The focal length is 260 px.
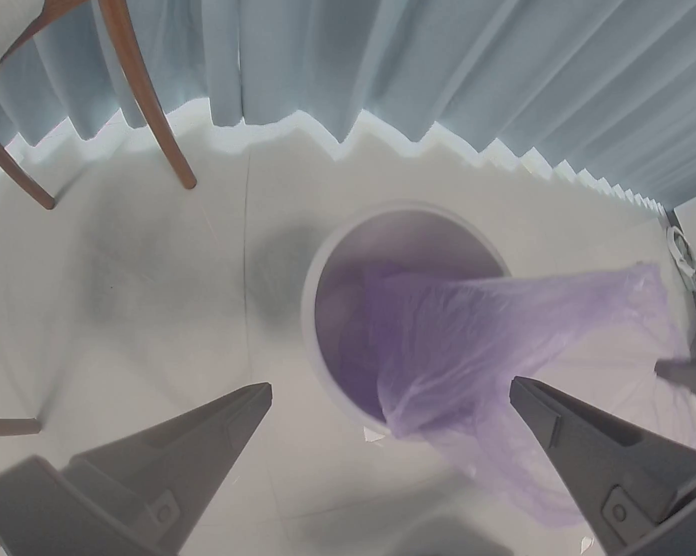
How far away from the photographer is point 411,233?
0.28m

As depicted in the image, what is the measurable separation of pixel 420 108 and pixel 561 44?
1.100 feet

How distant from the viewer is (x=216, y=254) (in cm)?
42.8

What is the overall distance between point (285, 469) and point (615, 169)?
1470 mm

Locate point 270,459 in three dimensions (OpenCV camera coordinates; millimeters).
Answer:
(-124, 275, 348)

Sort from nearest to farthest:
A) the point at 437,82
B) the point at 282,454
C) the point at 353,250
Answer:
1. the point at 353,250
2. the point at 282,454
3. the point at 437,82

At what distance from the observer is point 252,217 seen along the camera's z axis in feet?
1.50

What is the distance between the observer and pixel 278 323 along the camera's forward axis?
1.370 feet

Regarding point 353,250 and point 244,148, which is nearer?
point 353,250

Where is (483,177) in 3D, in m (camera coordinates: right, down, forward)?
(0.368, -0.276, 0.617)

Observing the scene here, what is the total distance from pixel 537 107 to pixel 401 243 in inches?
24.13

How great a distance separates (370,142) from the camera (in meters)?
0.56

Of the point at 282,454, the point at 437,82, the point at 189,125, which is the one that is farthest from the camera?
the point at 189,125

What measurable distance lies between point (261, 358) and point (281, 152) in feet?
1.32

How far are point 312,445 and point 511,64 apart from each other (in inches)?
31.90

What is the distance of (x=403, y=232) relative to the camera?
10.81 inches

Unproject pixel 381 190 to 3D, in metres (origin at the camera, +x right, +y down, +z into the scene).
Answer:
(0.069, -0.189, 0.533)

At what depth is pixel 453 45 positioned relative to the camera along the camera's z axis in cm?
32.9

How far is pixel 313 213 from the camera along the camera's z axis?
48.4 centimetres

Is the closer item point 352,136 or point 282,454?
point 282,454

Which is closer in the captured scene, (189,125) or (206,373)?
(206,373)

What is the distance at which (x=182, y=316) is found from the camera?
0.39 metres

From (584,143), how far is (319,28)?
836 millimetres
